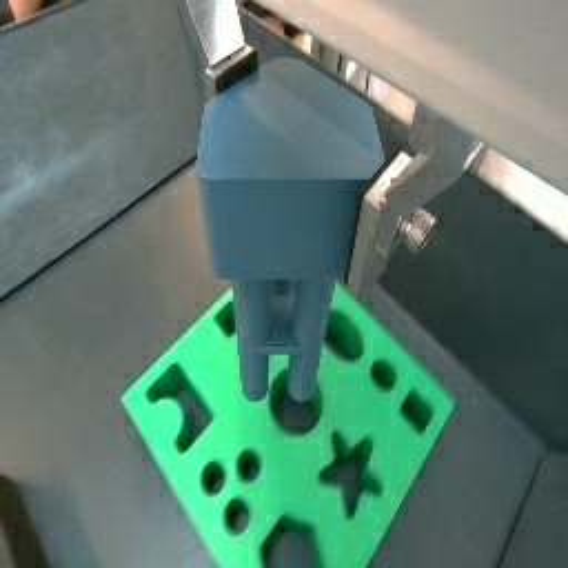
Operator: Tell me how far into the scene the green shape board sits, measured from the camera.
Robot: Around 30.9 centimetres
